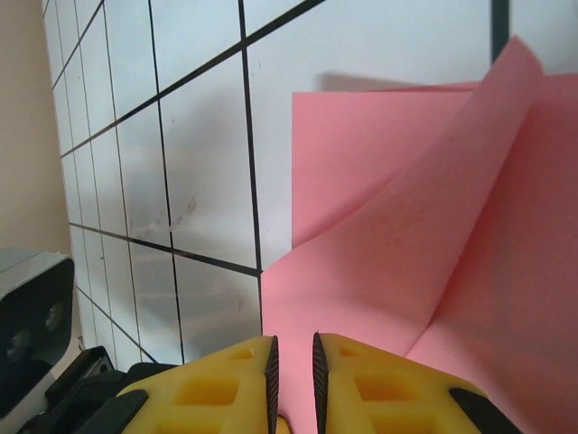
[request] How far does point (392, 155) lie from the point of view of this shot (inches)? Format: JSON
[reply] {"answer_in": 4.1}
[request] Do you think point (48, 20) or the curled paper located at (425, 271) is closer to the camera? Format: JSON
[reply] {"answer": "curled paper located at (425, 271)"}
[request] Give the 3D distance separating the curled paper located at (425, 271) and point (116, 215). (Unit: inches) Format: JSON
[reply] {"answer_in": 12.3}
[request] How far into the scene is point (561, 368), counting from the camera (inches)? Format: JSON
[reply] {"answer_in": 3.0}
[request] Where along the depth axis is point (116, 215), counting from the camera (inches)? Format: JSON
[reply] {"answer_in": 13.2}
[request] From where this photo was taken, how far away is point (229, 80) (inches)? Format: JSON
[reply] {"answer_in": 6.4}
